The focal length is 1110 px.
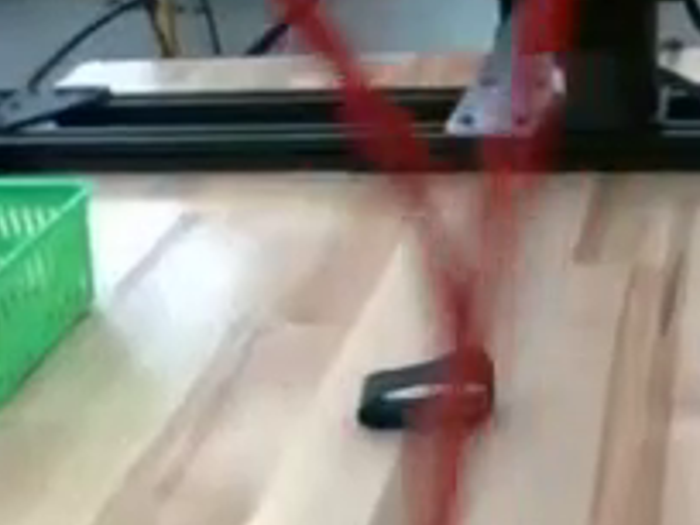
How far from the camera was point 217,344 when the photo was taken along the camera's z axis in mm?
503

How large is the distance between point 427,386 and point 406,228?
0.162m

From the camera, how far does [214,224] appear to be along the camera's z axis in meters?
0.607

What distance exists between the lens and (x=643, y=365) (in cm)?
43.2

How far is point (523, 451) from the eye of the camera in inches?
15.77

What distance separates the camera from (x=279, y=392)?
46.0 cm

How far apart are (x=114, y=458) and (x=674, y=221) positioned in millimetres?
278

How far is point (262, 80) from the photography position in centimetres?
76.0

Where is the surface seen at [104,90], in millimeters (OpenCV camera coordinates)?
(-149, -105, 748)

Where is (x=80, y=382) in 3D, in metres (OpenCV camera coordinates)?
(-0.112, 0.053, 0.494)

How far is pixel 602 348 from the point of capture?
0.449 m

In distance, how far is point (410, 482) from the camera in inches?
15.64

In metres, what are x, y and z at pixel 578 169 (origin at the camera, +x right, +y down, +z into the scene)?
(0.123, -0.049, 0.591)

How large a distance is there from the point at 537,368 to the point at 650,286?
0.252 ft

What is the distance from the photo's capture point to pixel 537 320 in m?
0.473

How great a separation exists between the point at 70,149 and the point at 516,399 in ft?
1.194
